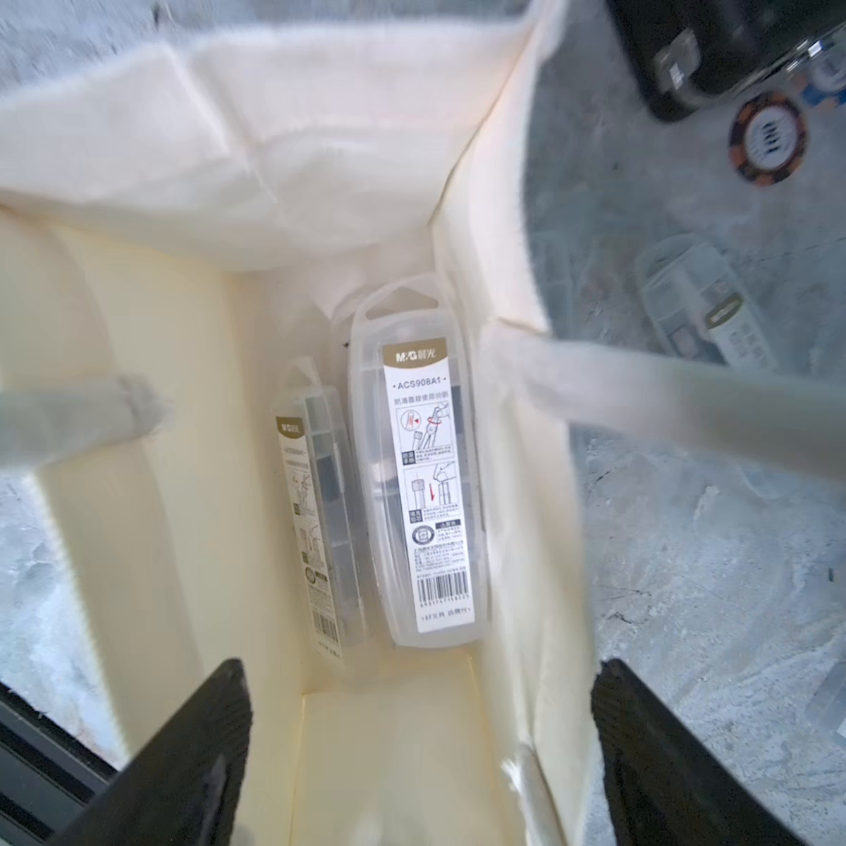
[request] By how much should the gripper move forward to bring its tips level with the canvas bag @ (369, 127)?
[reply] 5.2 cm.
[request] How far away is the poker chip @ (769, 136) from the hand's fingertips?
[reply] 29.8 cm.
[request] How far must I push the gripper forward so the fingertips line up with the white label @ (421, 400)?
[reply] 10.0 cm.
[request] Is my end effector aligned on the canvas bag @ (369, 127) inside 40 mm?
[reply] No.
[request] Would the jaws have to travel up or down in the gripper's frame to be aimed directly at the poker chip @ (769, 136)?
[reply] Up.
